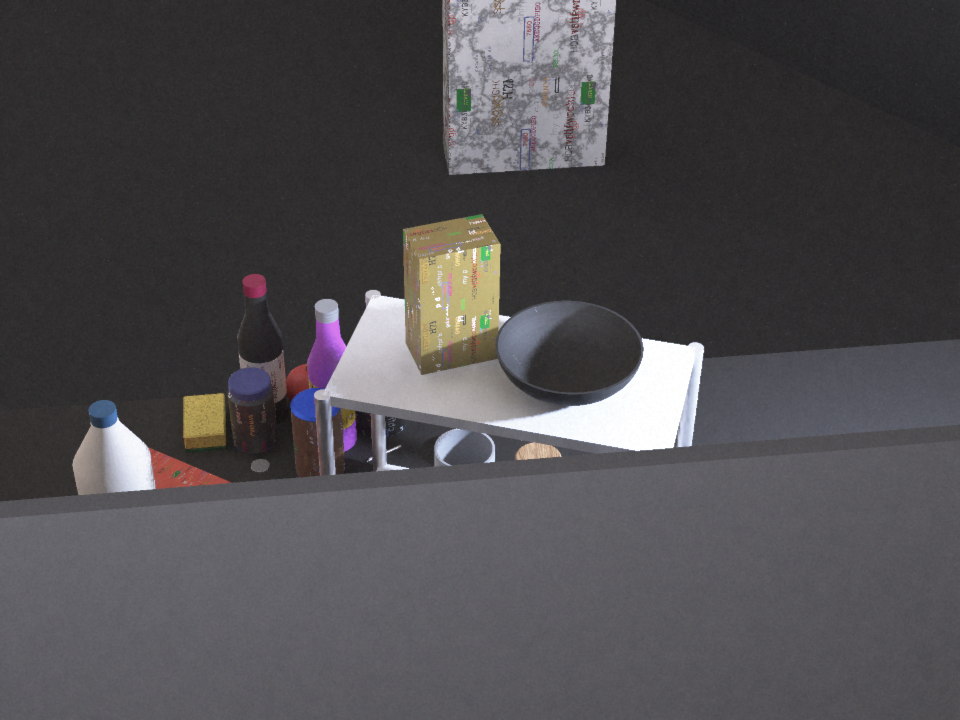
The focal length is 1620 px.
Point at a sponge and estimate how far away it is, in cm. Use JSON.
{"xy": [205, 423], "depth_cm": 221.0}
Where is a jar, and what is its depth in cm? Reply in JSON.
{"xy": [252, 410], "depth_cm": 215.0}
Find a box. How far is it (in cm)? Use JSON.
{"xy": [451, 293], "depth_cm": 181.4}
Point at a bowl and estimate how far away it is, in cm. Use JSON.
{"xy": [569, 352], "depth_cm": 190.3}
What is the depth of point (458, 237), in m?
1.80
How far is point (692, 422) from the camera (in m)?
1.99
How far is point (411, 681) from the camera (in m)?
1.52
